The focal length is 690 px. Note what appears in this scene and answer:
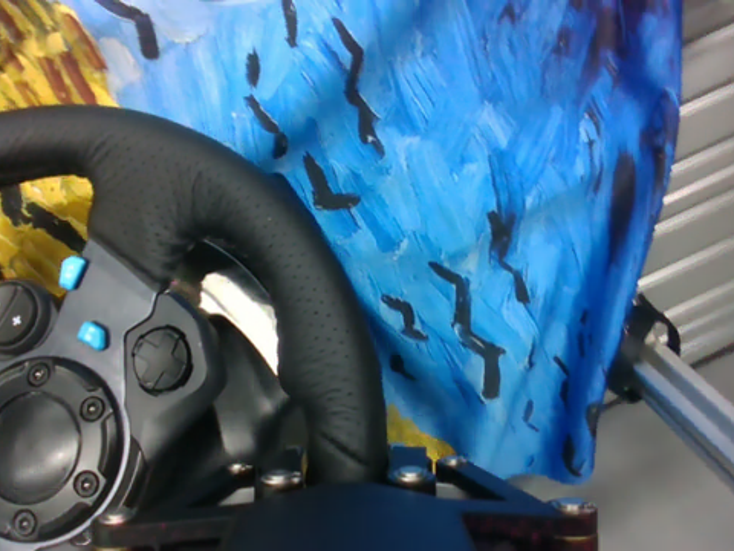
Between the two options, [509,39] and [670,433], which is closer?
[509,39]

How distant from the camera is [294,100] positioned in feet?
1.261

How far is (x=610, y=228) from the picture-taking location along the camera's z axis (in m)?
0.483

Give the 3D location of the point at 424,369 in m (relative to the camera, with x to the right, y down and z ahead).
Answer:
(0.041, 0.067, 0.491)

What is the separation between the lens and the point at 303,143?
402 millimetres

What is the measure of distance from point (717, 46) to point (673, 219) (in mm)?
131

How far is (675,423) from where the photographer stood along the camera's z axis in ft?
1.587

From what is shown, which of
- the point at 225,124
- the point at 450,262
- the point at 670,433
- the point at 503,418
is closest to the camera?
the point at 225,124

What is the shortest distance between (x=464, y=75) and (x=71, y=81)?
220mm

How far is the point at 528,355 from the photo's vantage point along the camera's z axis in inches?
20.41

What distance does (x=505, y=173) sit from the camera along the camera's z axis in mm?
445

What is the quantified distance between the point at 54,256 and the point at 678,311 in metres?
0.475

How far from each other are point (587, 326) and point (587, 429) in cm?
8.7

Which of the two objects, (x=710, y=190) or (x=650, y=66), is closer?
(x=650, y=66)

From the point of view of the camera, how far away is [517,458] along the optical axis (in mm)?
579

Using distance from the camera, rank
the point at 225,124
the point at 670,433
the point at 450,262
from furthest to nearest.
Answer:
the point at 670,433 > the point at 450,262 > the point at 225,124

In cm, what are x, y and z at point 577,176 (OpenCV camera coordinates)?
(13.9, -6.5, 45.8)

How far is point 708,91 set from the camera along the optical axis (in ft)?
1.515

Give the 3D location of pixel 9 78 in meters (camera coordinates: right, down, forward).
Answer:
(-0.179, -0.099, 0.344)

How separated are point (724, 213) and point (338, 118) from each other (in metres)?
0.325

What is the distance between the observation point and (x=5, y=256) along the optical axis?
0.396 meters

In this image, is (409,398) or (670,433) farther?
(670,433)

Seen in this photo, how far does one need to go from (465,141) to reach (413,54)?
6.6cm
